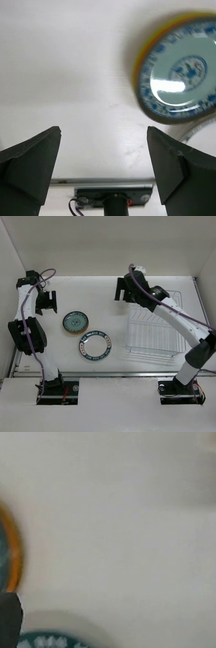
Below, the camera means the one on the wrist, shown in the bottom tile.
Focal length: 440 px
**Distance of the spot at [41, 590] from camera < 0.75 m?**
yep

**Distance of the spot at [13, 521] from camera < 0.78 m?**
yep

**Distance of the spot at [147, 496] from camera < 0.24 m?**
nope

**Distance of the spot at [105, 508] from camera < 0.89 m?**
yep

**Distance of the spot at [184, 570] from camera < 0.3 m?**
nope

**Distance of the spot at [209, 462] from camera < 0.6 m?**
yep

